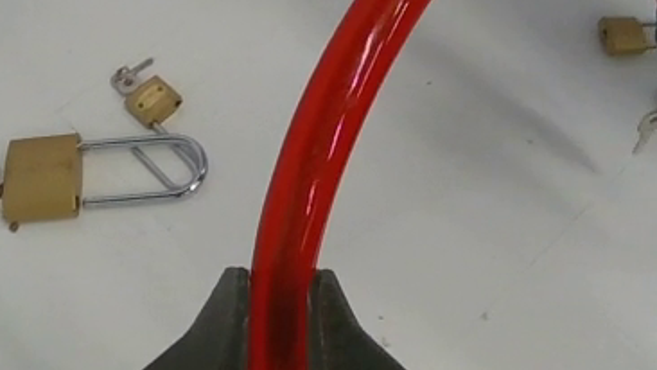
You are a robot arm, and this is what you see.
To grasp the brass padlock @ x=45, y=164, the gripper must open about 4.7 centimeters.
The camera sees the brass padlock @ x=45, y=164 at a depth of 43.7 centimeters.
